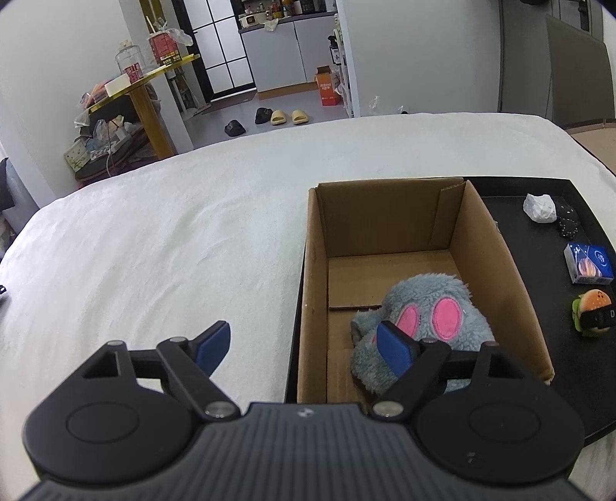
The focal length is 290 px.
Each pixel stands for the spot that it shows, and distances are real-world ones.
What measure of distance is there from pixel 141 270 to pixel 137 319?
101mm

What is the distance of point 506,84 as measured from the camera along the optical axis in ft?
3.76

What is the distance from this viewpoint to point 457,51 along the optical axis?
1108mm

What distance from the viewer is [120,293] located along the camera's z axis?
0.38m

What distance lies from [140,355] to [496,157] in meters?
0.59

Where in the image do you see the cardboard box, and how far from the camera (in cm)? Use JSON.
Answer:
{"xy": [497, 247], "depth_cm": 18.5}

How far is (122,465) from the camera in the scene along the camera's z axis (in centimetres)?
3.5

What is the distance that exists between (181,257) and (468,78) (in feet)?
5.70

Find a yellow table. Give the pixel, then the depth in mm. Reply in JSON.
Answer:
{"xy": [143, 93], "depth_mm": 881}

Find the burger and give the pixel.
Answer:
[591,305]

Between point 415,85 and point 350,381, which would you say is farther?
point 415,85

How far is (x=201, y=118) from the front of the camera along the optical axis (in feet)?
8.37

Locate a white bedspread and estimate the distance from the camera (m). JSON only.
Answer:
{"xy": [154, 239], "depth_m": 0.458}

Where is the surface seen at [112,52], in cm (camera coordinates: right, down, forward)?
(-109.6, -116.7, 103.5)

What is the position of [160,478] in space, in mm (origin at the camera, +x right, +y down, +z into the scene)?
(-26, 40, 35)

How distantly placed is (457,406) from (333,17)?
2.80 m

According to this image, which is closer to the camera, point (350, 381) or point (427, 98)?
point (350, 381)

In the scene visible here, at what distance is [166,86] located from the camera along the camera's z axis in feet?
4.67

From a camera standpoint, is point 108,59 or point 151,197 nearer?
point 151,197

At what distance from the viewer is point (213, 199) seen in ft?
1.65

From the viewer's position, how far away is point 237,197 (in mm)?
486
